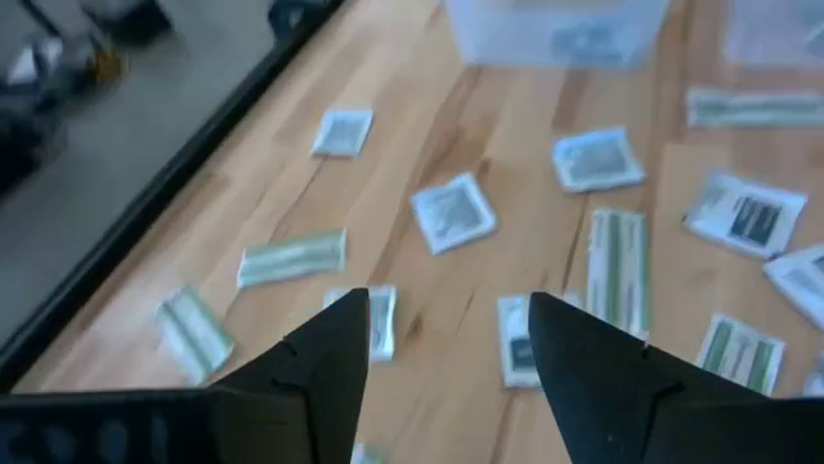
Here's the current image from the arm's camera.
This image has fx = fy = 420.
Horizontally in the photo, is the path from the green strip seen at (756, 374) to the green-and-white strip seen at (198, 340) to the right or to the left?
left
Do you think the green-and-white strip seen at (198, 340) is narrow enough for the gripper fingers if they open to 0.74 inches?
no
